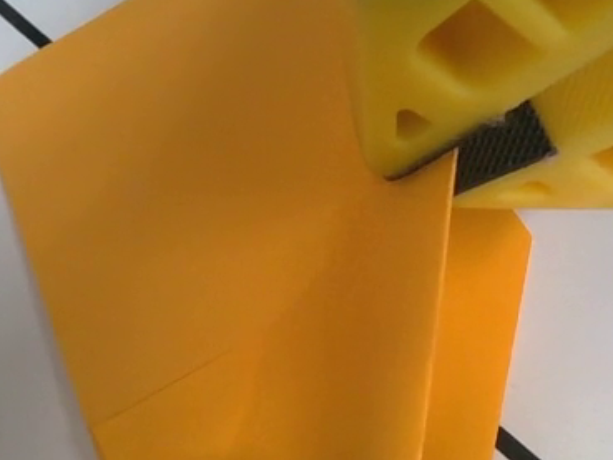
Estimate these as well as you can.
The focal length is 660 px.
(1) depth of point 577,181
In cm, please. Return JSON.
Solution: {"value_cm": 8.9}
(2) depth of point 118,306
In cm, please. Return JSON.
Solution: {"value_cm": 13.5}
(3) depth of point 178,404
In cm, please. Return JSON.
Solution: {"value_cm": 12.3}
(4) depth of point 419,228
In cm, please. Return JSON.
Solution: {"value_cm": 9.4}
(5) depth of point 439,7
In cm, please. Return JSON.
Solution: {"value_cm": 6.4}
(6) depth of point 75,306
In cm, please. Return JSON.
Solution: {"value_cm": 13.8}
